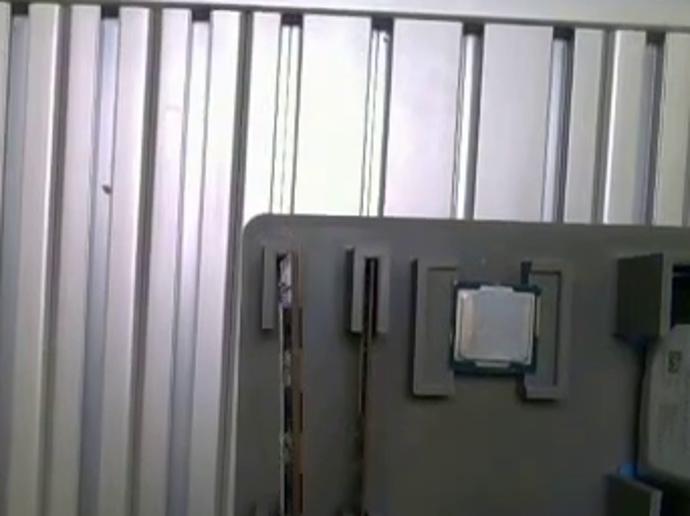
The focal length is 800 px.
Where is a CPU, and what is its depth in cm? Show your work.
Position in the image: (493, 323)
Edges: (491, 370), (498, 286)
Size in pixels = sqrt((498 - 491)**2 + (370 - 286)**2) = 84 px
Real size ~ 3.5 cm
Distance = focal length * real size / size in pixels = 800 * 3.5 / 84 = 33.3 cm
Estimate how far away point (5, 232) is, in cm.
34.9
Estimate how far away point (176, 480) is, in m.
0.351
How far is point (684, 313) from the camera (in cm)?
30.4
